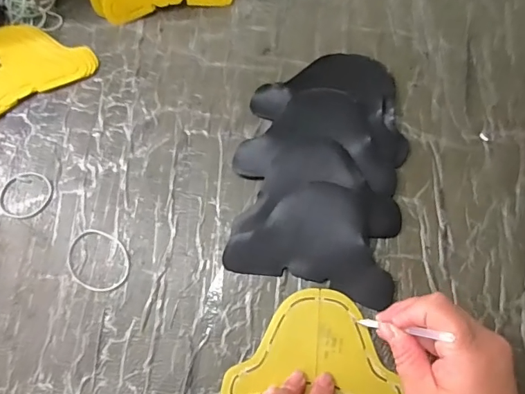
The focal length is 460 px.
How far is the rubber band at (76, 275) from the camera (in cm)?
39.1
